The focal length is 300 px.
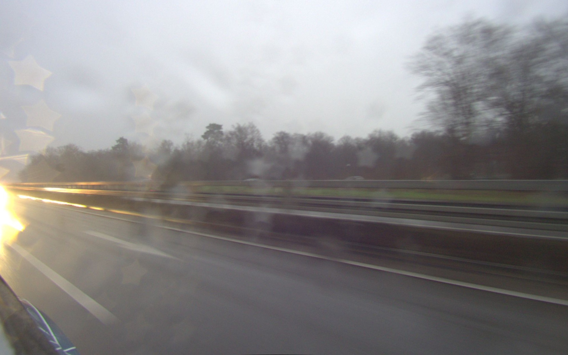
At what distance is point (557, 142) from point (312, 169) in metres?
48.1

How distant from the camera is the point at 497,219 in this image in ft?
17.5

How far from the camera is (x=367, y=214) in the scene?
697 centimetres

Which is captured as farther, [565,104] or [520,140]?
[520,140]

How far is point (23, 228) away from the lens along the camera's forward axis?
384 inches

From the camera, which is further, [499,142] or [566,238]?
[499,142]

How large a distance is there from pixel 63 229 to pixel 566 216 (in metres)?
12.4

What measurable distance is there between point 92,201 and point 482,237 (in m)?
20.9

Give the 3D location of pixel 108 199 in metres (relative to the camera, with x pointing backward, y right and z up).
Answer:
(-19.57, -11.36, -1.46)

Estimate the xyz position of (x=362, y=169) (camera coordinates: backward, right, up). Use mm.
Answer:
(-7240, 2027, 153)

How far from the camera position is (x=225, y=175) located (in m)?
73.6

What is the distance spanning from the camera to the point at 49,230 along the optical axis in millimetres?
8967

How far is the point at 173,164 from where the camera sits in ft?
261

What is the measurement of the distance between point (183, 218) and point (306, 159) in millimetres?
62020

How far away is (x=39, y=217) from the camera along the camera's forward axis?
12.7m

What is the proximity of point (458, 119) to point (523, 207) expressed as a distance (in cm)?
2855

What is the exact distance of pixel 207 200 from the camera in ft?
36.1

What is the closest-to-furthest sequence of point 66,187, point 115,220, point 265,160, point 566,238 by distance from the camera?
1. point 566,238
2. point 115,220
3. point 66,187
4. point 265,160

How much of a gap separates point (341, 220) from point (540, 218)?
399cm

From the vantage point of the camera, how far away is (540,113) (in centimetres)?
2127

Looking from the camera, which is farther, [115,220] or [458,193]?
[115,220]

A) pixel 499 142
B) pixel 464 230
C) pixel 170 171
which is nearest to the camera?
pixel 464 230

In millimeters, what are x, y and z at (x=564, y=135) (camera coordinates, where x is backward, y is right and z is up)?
(-24204, 23346, 3305)
